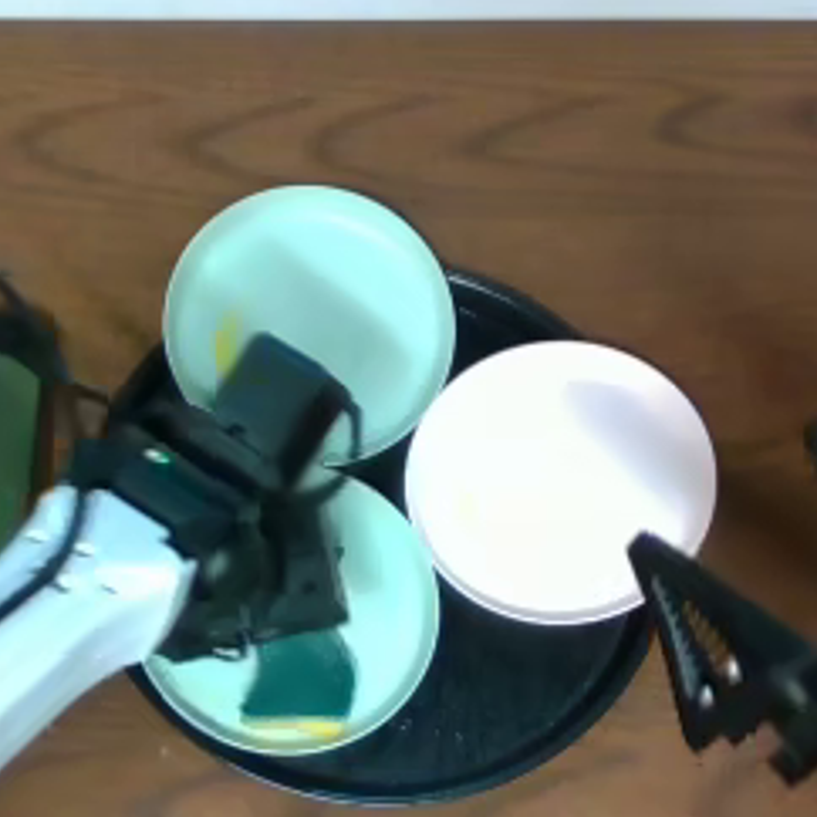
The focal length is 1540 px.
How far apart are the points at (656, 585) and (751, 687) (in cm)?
5.5
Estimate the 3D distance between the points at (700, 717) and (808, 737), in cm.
4.1
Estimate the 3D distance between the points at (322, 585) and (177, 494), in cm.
18.1
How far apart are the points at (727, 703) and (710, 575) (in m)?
0.046
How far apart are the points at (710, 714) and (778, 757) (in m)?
0.033
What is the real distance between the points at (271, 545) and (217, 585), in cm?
13.9
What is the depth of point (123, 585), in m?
0.558
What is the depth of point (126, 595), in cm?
55.8
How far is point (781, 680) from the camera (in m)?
0.503
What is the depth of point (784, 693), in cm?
50.4
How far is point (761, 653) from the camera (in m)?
0.509
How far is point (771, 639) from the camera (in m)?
0.510
